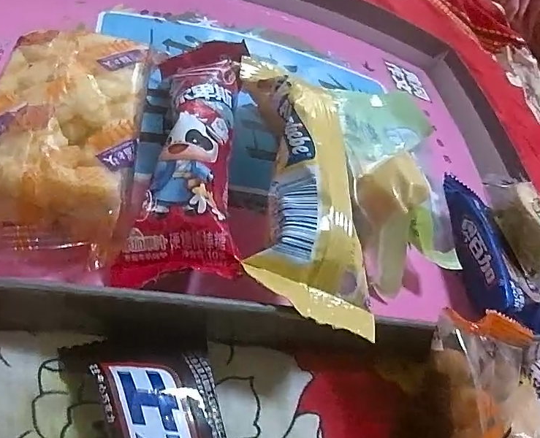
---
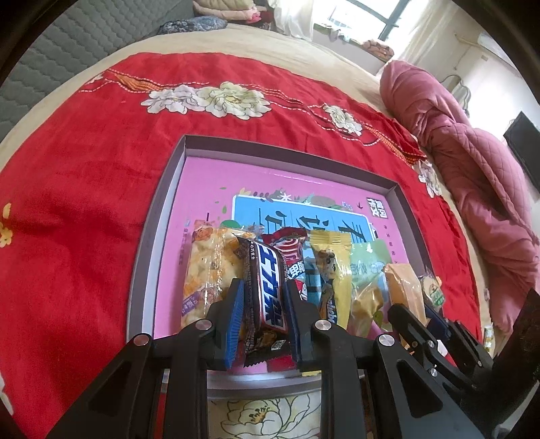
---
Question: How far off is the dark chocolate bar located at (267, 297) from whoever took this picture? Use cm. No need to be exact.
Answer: 11 cm

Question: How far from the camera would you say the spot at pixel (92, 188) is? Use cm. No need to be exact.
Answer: 14 cm

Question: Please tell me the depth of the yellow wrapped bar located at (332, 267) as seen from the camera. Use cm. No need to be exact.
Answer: 14 cm

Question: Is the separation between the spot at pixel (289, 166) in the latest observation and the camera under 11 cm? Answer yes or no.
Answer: No

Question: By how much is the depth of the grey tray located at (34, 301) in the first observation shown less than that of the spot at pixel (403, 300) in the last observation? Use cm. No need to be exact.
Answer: 4 cm

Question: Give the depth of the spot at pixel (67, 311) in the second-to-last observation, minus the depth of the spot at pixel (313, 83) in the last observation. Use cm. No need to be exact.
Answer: -34 cm

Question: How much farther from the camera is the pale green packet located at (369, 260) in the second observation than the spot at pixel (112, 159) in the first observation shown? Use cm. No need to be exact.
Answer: 7 cm

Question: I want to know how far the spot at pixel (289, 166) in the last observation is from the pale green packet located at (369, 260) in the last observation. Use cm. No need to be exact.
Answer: 14 cm

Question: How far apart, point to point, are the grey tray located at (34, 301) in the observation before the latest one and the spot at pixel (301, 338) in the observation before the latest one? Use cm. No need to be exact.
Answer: 7 cm

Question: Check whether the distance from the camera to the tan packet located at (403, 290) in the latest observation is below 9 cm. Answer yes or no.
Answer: No

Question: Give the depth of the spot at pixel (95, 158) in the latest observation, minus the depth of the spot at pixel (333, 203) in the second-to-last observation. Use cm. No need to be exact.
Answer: 4 cm

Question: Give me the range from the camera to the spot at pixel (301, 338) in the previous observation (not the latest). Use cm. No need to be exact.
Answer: 13 cm

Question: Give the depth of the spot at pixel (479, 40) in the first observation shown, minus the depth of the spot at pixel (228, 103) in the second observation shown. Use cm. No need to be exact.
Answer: 18 cm

